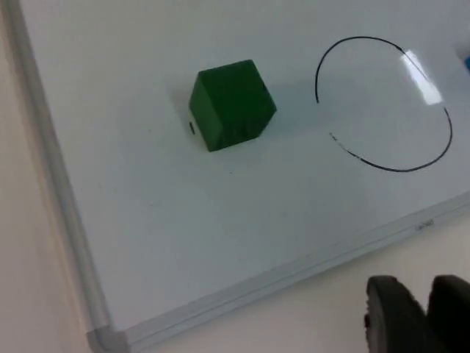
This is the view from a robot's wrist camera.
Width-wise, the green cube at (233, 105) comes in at 68 mm.
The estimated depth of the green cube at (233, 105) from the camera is 347 mm.
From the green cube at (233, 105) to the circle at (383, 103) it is 186 mm.
